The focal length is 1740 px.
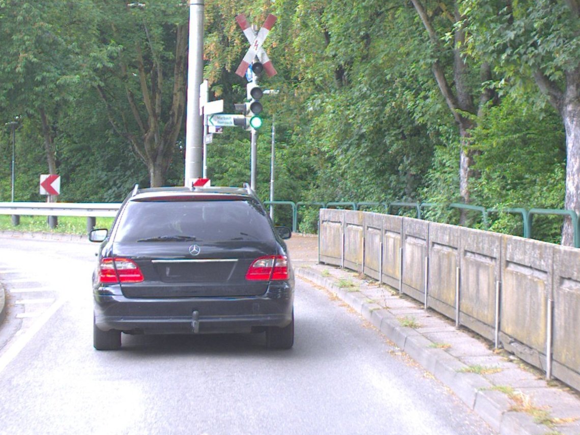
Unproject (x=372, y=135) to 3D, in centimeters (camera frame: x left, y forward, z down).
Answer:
(-179, 3781, -177)

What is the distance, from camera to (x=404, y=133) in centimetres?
3635

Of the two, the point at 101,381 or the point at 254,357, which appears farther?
the point at 254,357

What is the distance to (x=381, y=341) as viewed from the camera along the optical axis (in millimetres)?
16328

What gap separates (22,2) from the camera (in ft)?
153

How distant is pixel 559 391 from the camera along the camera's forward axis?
1132 centimetres

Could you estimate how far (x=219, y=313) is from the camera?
1417cm

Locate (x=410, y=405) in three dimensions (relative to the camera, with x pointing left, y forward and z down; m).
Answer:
(-0.81, 11.67, 1.25)

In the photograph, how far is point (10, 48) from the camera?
47344 mm

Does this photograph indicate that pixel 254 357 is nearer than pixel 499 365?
No

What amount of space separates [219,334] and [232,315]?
0.87 ft

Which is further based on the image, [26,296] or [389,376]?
[26,296]

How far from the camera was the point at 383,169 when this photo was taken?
1588 inches

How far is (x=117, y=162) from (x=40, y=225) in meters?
21.2

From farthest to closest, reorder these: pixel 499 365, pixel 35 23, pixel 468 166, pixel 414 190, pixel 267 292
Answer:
pixel 35 23 → pixel 414 190 → pixel 468 166 → pixel 267 292 → pixel 499 365

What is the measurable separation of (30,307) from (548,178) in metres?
11.3

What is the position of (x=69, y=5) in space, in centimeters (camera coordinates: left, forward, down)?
(656, 5166, -626)

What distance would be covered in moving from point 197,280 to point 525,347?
2.79 metres

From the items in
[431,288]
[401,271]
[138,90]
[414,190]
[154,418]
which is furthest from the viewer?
[138,90]

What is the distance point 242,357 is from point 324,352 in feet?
3.19

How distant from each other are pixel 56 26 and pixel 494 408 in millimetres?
37569

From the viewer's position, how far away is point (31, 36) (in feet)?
154

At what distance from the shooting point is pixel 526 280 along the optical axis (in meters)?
13.0
